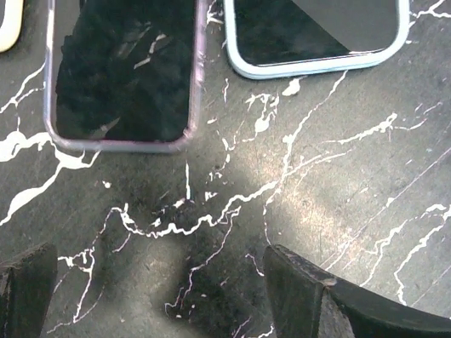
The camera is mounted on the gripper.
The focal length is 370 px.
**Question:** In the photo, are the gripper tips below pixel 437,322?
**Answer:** no

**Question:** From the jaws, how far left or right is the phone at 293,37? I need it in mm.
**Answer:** 62 mm to the right

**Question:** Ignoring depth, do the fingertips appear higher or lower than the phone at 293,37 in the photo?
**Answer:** lower

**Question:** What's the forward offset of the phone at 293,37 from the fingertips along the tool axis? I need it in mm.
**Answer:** 84 mm

